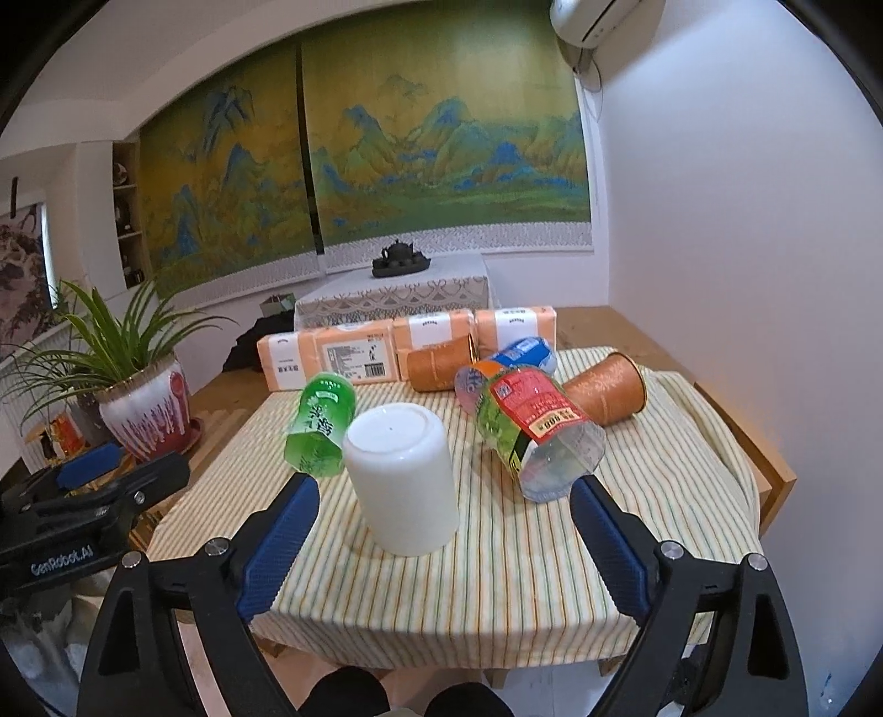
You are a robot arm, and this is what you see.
| width of the white cup at (x=397, y=454) | 0.066m |
| less depth (the green bottle at (x=326, y=412) vs the landscape mural at (x=442, y=113)) | The green bottle |
| line length the white cup at (x=397, y=454) to the landscape mural at (x=442, y=113) | 1.846m |
